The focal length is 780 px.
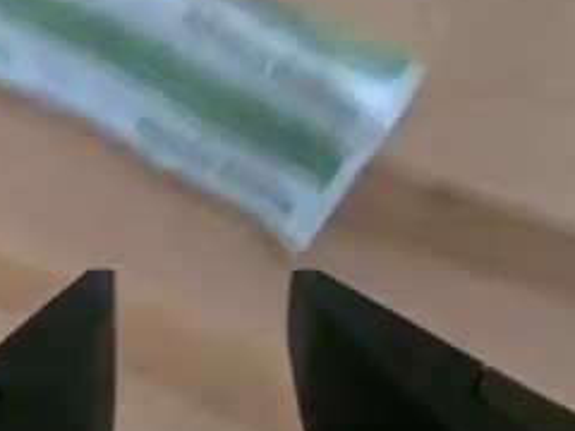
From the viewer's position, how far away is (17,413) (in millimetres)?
64

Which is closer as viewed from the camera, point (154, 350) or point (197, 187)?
point (197, 187)

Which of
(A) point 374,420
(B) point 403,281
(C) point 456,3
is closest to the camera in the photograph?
(A) point 374,420

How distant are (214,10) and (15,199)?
54mm

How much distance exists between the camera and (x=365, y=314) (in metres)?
0.093

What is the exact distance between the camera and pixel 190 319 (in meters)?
0.146

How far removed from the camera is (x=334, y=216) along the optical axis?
0.130m

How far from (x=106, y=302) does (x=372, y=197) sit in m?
0.051

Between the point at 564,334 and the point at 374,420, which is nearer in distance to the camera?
the point at 374,420

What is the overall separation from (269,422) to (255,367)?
1.4 centimetres

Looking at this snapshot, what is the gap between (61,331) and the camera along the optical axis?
0.269ft

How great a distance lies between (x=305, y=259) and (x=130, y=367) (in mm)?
45

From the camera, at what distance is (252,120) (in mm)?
122

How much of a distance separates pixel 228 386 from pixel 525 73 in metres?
0.079

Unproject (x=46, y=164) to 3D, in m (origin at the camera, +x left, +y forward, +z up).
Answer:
(0.042, 0.132, 0.009)

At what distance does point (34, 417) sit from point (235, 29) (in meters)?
0.069

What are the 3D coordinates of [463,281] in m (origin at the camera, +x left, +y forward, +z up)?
(-0.027, 0.134, -0.010)

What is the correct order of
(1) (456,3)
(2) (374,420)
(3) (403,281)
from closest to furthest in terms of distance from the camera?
(2) (374,420), (1) (456,3), (3) (403,281)

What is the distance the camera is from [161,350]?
0.152 metres

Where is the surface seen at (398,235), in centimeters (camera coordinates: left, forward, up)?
(-1.7, 13.1, -0.3)

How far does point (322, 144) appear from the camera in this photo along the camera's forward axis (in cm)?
12.3

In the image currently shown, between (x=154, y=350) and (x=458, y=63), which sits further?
(x=154, y=350)

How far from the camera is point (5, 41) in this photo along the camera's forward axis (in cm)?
12.0
